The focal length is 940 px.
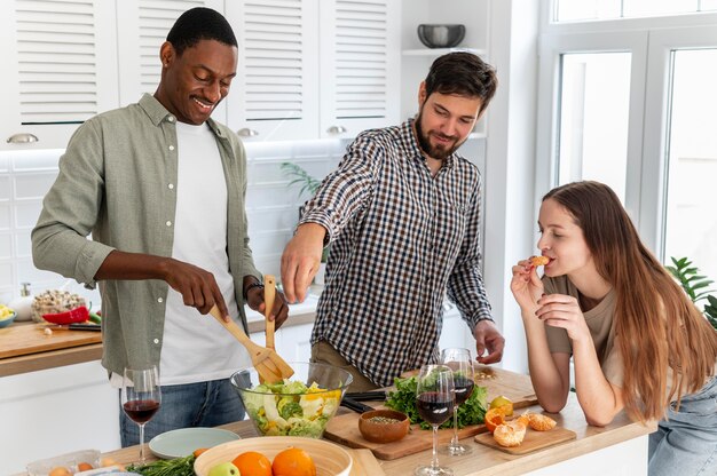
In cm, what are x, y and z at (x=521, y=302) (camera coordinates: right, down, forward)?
(41, 16, 236)

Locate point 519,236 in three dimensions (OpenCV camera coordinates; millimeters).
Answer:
(781, -8, 4555)

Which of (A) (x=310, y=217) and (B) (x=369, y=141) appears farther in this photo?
(B) (x=369, y=141)

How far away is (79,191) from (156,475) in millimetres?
810

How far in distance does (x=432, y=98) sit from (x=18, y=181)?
197 cm

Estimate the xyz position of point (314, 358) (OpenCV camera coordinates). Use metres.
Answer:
(-0.13, 0.35, 2.73)

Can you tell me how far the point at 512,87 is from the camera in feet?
14.4

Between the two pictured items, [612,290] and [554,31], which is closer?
[612,290]

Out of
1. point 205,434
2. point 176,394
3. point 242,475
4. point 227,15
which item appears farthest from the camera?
point 227,15

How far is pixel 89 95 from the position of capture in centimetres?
352

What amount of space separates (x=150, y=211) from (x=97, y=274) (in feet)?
0.91

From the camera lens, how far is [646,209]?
407 centimetres

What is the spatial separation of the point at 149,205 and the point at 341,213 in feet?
1.66

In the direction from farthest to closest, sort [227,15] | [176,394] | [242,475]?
[227,15]
[176,394]
[242,475]

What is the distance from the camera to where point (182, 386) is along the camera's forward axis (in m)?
2.48

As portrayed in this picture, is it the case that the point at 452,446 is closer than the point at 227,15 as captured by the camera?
Yes

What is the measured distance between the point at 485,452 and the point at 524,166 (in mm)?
2626

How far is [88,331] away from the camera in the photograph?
139 inches

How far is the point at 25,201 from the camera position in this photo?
150 inches

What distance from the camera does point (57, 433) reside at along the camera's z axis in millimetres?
3398

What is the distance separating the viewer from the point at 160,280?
244 centimetres

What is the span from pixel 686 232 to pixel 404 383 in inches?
84.5

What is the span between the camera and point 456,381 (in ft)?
6.64
